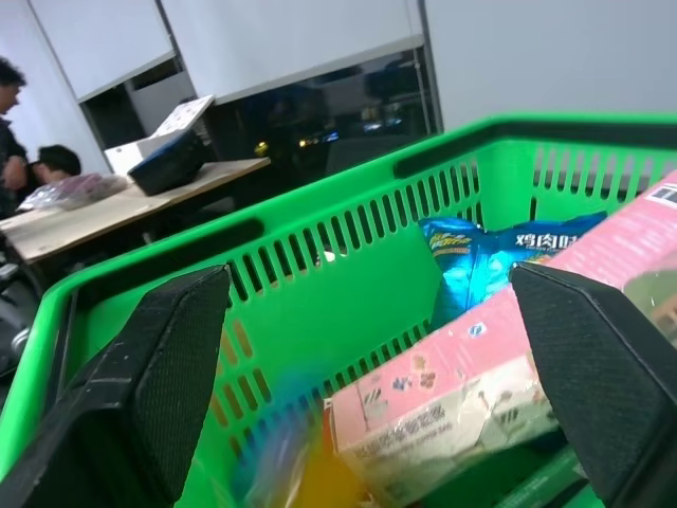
[request] How far does the blue packet seen at (496, 255) lie from the point of view of this shot? (in cm) Digits only.
[reply] 30.8
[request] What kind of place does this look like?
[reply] An indoor office or workshop
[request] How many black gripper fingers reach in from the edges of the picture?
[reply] There are two black gripper fingers.
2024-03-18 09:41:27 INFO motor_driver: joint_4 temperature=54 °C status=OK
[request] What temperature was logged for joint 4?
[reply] The logged temperature for joint 4 was 54 °C.
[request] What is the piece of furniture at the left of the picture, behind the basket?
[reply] A table with a wooden top
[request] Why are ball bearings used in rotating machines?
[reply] They reduce friction between moving parts so that shafts and wheels can turn smoothly.
